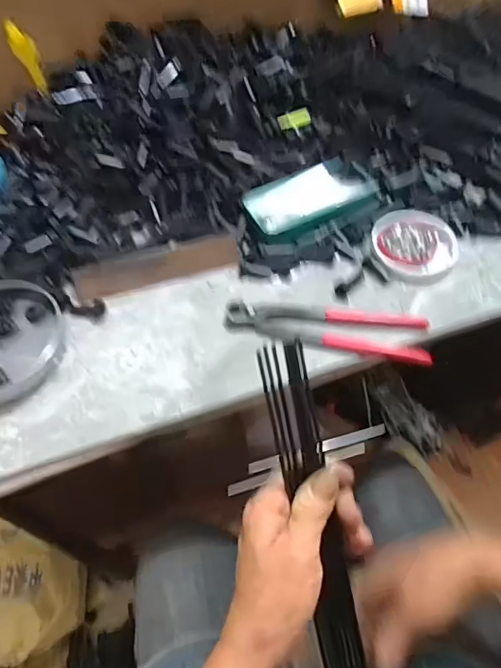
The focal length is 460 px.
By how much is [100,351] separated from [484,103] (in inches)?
23.44

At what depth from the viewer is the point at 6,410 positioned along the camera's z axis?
17.02 inches

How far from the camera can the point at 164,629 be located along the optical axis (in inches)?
18.99

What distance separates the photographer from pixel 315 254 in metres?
0.522

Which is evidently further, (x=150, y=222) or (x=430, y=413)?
(x=430, y=413)

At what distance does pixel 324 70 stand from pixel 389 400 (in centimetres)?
82.2

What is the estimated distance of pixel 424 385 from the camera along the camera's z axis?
112.8 cm

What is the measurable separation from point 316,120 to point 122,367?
0.444m

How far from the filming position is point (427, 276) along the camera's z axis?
0.492 m

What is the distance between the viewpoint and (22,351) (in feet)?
1.546

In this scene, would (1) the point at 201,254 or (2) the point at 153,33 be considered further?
(2) the point at 153,33

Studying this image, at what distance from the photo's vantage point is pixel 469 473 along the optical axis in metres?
1.116

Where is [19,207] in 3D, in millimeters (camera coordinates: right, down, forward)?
(-289, -159, 575)

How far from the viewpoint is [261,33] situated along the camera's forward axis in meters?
0.744

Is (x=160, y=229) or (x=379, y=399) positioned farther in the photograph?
(x=379, y=399)

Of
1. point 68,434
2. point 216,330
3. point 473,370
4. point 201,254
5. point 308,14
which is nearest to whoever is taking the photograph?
point 68,434

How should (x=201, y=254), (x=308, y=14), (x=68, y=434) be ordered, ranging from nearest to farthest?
(x=68, y=434), (x=201, y=254), (x=308, y=14)

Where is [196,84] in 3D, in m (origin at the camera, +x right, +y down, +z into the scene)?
(-0.075, -0.346, 0.637)

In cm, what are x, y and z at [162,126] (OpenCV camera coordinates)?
(-11.6, -27.4, 60.5)

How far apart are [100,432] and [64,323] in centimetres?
14.2

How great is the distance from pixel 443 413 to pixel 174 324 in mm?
860

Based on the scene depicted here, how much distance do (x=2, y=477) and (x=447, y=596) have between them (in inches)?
14.83

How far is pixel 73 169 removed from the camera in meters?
0.585
